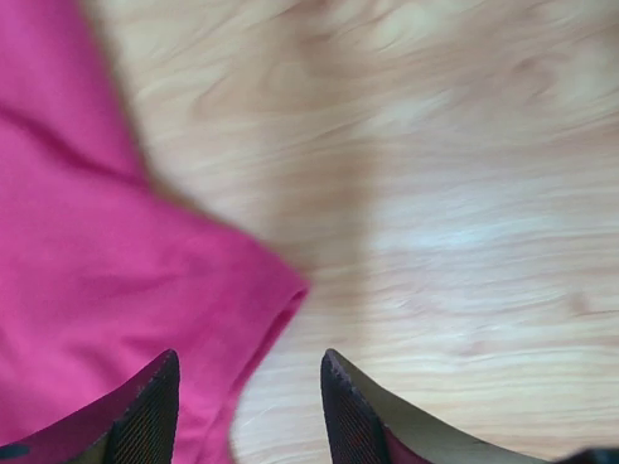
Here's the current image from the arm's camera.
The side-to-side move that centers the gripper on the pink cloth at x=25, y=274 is 0.08 m left.
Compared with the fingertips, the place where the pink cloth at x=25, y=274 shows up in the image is higher.
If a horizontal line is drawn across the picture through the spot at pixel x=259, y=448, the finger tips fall above it.
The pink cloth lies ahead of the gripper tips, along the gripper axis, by 0.04 m.
